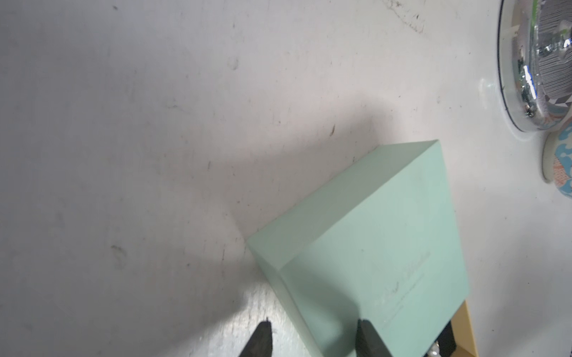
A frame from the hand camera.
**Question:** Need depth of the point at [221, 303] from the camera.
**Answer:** 102mm

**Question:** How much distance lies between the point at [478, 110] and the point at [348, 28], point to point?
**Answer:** 151mm

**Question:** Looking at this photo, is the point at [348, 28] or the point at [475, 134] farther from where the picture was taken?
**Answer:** the point at [475, 134]

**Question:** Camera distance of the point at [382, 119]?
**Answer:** 144mm

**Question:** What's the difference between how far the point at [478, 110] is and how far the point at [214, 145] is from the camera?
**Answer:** 104mm

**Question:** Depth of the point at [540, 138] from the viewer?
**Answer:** 266mm

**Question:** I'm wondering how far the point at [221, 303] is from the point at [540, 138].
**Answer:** 368mm

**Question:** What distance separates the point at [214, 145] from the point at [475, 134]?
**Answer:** 218mm

